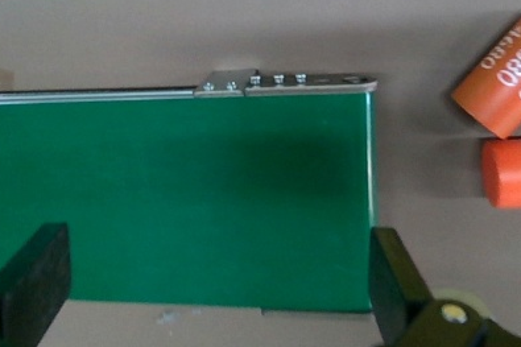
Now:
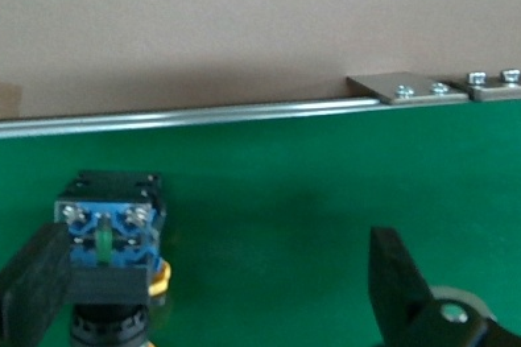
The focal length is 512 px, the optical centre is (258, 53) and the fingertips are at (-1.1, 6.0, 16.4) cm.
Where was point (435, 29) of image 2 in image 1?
[274, 38]
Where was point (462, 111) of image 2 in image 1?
[238, 101]
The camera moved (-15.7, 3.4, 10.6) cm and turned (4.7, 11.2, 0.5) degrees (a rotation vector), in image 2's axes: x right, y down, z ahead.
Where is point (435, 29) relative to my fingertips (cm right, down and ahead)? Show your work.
In image 1: (274, 38)
Lens distortion: small
Corrected for the turn = (274, 38) rotated by (-4.7, -11.2, -0.5) degrees = (173, 81)
Shift in x = 173 - 435 = -262 px
Pixels from centre = 173 - 258 = -85 px
Depth = (focal length * move right - pixels from centre * move ahead) / shift = (512 * (-15.7) - (-85) * 10.6) / (-262) = (-8038.4 - (-901)) / (-262) = -7137.4 / (-262) = 27.2 cm
Right of the camera = (x - centre x) * depth / focal length = (435 - 258) * 27.2 / 512 = 9.4 cm
Down from the camera = (y - centre y) * depth / focal length = (29 - 53) * 27.2 / 512 = -1.3 cm
Offset = (right, down, depth) - fingertips = (9.4, -1.3, 27.2) - (-1.1, 6.0, 16.4) = (10.5, -7.3, 10.8) cm
Would the fingertips close on that exact spot? no
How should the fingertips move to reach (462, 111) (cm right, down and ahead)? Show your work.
In image 1: (238, 101)
Lens distortion: small
Corrected for the turn = (238, 101) rotated by (-4.7, -11.2, -0.5) degrees = (135, 146)
Shift in x = 135 - 462 = -327 px
Pixels from centre = 135 - 258 = -123 px
Depth = (focal length * move right - pixels from centre * move ahead) / shift = (512 * (-15.7) - (-123) * 10.6) / (-327) = (-8038.4 - (-1303.8)) / (-327) = -6734.6 / (-327) = 20.6 cm
Right of the camera = (x - centre x) * depth / focal length = (462 - 258) * 20.6 / 512 = 8.2 cm
Down from the camera = (y - centre y) * depth / focal length = (111 - 53) * 20.6 / 512 = 2.3 cm
Offset = (right, down, depth) - fingertips = (8.2, 2.3, 20.6) - (-1.1, 6.0, 16.4) = (9.3, -3.7, 4.2) cm
Would the fingertips close on that exact spot? no
